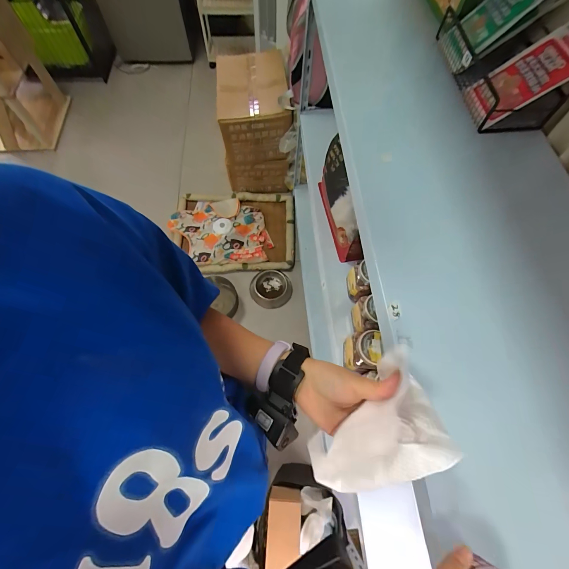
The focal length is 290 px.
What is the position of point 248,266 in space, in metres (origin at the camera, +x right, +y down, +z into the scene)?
(-0.169, -0.082, 1.374)

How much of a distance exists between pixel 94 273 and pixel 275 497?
2.798 ft

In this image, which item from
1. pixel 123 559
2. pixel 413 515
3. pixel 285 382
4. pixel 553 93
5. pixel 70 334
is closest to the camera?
pixel 70 334

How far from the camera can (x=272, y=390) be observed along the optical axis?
0.344 metres

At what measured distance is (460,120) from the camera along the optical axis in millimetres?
638

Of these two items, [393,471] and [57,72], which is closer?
[393,471]

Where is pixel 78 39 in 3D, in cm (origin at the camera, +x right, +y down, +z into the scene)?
(-110.7, -131.3, 158.2)

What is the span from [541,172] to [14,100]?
6.640 feet

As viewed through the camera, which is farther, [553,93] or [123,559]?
[553,93]

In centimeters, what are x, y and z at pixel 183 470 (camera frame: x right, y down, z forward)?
(-7.2, 13.3, 21.1)

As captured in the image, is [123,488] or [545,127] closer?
[123,488]

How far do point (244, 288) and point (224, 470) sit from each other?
1.208 meters

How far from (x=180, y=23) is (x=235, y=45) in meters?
0.290

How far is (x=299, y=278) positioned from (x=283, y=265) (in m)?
0.154

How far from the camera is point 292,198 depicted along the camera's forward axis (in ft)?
4.958

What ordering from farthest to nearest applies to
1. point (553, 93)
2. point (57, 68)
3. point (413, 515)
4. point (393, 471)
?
point (57, 68), point (413, 515), point (553, 93), point (393, 471)

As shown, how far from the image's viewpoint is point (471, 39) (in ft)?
2.034

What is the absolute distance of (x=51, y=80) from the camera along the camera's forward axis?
158.9 centimetres

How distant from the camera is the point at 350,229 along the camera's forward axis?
0.807m

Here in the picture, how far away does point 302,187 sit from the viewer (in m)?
1.440

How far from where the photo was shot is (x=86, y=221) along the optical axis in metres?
0.182

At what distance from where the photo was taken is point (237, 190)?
147.2 centimetres

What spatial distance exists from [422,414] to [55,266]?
314 millimetres
